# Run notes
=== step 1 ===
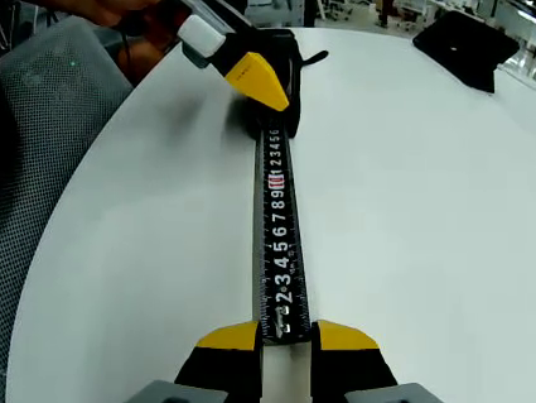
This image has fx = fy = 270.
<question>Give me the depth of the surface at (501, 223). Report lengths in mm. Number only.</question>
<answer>164</answer>
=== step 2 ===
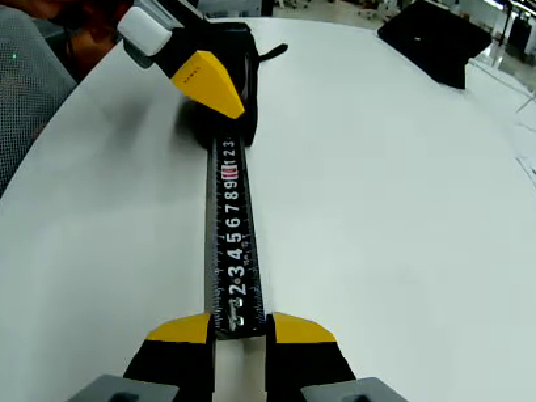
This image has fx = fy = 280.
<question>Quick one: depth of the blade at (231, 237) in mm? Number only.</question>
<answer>141</answer>
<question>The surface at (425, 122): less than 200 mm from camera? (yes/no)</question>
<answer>no</answer>
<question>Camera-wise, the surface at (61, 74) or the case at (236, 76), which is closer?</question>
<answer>case at (236, 76)</answer>
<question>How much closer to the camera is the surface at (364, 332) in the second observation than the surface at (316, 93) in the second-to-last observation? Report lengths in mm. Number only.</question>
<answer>152</answer>
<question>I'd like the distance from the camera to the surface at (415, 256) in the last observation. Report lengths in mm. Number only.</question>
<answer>169</answer>
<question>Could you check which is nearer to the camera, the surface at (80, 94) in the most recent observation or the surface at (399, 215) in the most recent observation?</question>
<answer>surface at (399, 215) in the most recent observation</answer>
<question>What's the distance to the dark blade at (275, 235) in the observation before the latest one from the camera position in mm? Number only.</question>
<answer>145</answer>
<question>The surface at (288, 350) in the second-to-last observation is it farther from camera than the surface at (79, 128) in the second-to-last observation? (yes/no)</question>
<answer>no</answer>
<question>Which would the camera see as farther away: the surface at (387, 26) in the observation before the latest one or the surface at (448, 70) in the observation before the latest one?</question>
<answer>surface at (387, 26) in the observation before the latest one</answer>
